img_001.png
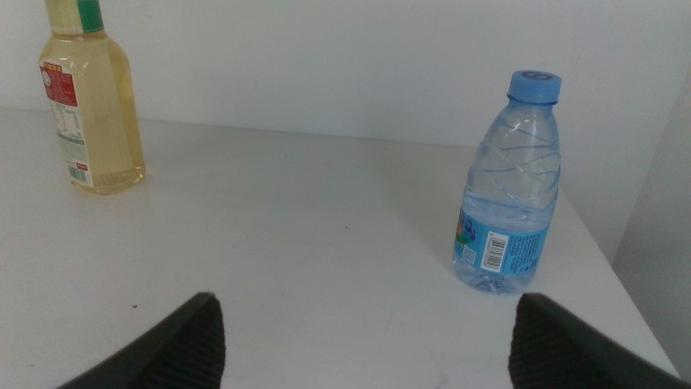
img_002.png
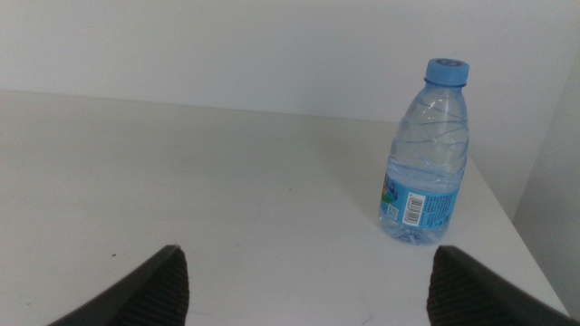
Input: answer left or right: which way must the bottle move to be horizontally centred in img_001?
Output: Left.
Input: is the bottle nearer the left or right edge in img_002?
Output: Right.
